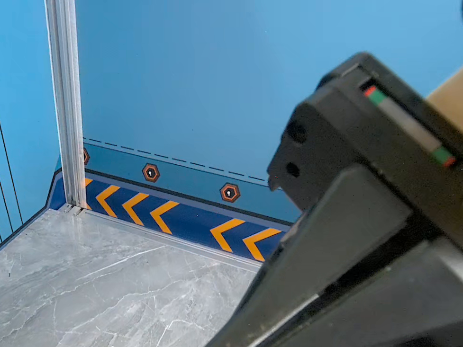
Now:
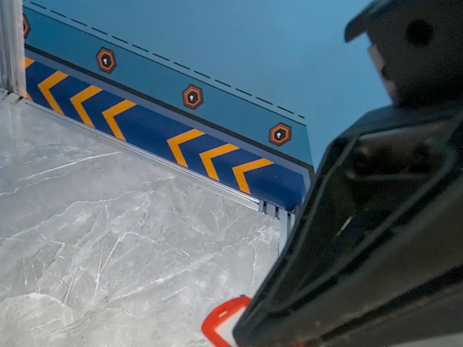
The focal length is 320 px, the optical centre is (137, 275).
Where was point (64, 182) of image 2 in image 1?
[117, 277]
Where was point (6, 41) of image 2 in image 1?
[70, 169]
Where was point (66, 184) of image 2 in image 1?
[118, 279]
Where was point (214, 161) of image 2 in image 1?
[258, 244]
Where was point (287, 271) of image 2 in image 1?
moved
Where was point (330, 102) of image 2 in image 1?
hidden
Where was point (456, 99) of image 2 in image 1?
moved
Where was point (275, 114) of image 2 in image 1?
hidden
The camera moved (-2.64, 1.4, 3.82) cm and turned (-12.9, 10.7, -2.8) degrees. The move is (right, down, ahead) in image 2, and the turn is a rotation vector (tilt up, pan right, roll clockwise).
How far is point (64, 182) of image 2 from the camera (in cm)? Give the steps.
In image 1: (117, 277)
Lens distortion: small, but non-square pixels can throw off triangulation
Estimated depth ~ 59.8 cm
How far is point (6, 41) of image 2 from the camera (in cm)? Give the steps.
In image 1: (70, 169)
Lens distortion: small, but non-square pixels can throw off triangulation
Estimated depth ~ 68.4 cm
